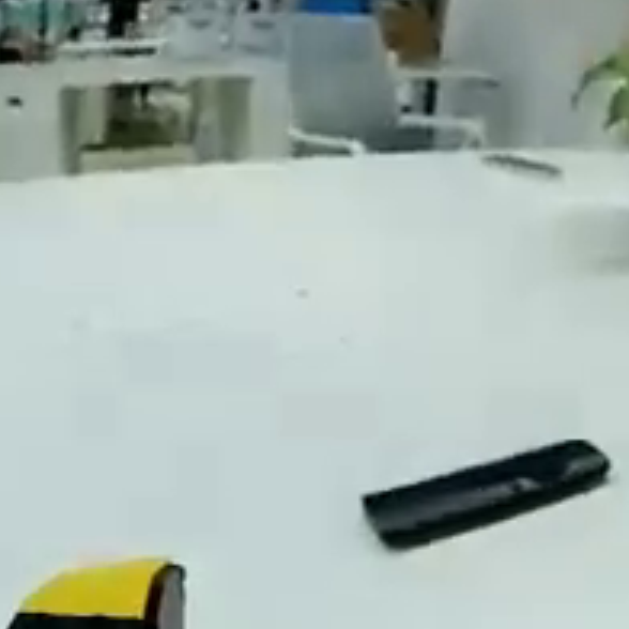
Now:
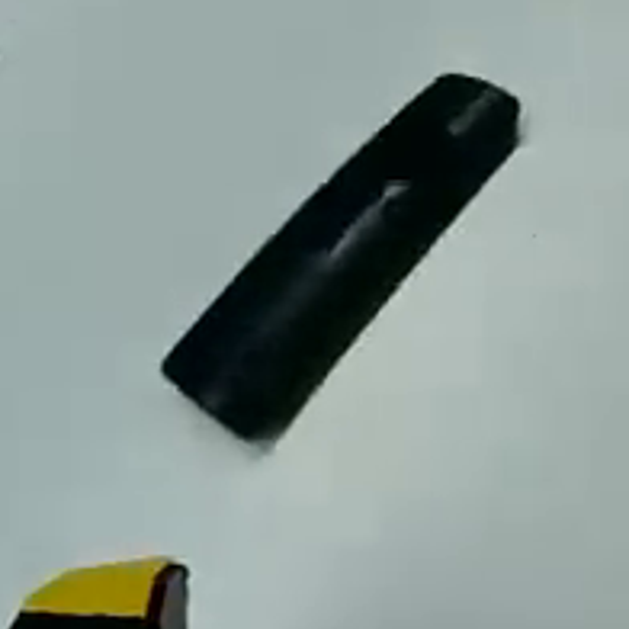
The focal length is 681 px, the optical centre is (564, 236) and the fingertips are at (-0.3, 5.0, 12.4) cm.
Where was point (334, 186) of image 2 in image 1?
[493, 465]
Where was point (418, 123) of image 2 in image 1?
[551, 456]
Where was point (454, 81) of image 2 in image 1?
[580, 443]
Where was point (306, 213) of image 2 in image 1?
[473, 470]
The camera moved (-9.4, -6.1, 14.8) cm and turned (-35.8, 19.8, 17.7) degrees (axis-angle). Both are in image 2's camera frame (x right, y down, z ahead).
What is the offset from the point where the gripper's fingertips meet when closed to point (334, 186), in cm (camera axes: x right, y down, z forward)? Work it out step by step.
Same point in image 1: (493, 465)
Lens distortion: too large to triangulate
Depth by eye ≈ 22.4 cm
Right of the camera ≈ -7.9 cm
Down from the camera ≈ -1.7 cm
Offset = (right, down, depth) − fingertips = (-7.9, -1.7, 22.4) − (-0.3, 5.0, 12.4) = (-7.6, -6.7, 10.0) cm
Between the fingers? no
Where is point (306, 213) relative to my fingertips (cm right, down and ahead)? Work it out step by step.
Same point in image 1: (473, 470)
Lens distortion: too large to triangulate
Depth by eye ≈ 21.7 cm
Right of the camera ≈ -8.7 cm
Down from the camera ≈ -0.8 cm
Offset = (right, down, depth) − fingertips = (-8.7, -0.8, 21.7) − (-0.3, 5.0, 12.4) = (-8.4, -5.8, 9.3) cm
Between the fingers? no
